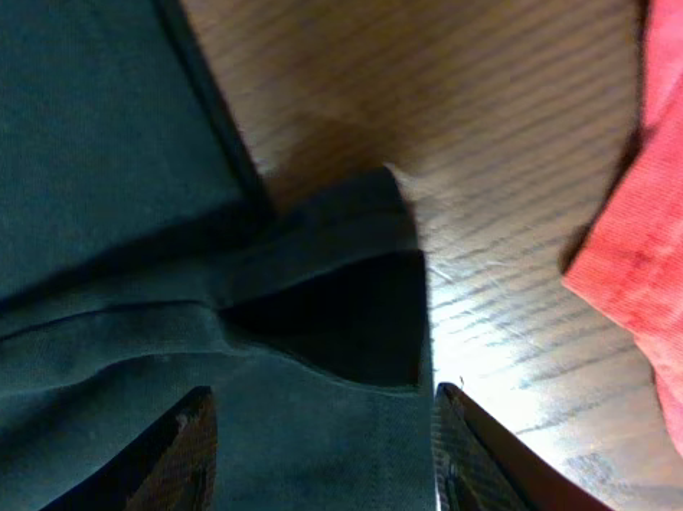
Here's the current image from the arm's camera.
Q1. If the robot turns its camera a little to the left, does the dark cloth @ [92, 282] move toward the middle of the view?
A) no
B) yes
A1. B

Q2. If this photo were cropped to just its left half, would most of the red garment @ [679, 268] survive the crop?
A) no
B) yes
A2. A

